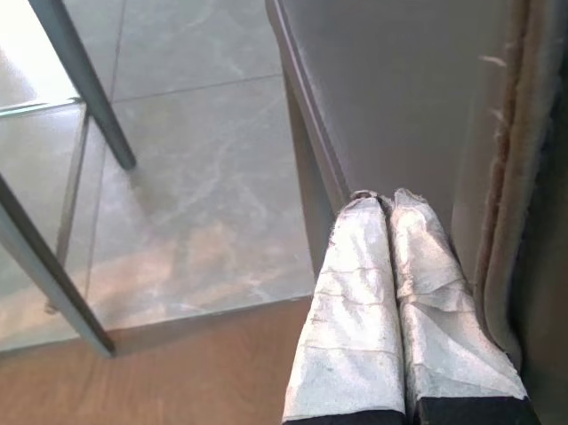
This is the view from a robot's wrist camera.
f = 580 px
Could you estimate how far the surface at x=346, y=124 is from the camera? 29.0 centimeters
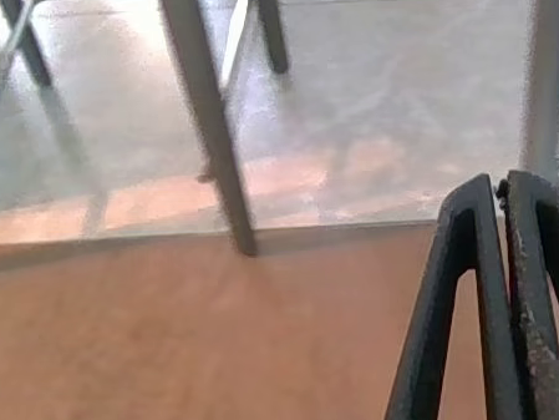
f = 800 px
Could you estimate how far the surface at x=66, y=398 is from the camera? 94.5 centimeters
